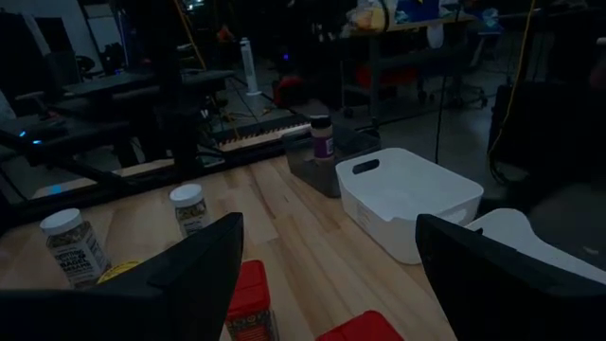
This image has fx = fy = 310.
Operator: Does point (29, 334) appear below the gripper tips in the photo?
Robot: Yes.
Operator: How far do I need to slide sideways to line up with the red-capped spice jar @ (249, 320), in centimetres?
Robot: Left by 6.2 centimetres.
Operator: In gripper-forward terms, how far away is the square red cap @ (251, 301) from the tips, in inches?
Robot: 5.0 inches.
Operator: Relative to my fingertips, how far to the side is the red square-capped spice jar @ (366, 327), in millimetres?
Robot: Right by 39 millimetres.
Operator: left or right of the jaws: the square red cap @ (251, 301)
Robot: Left.
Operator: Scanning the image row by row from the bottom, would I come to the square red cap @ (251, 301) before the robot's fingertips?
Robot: Yes.
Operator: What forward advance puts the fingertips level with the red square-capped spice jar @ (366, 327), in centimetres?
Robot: 9.2 centimetres.
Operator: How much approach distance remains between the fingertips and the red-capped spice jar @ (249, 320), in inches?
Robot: 4.8 inches.
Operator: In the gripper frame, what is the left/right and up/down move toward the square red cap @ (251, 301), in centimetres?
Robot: Left by 6.0 centimetres, down by 15.4 centimetres.
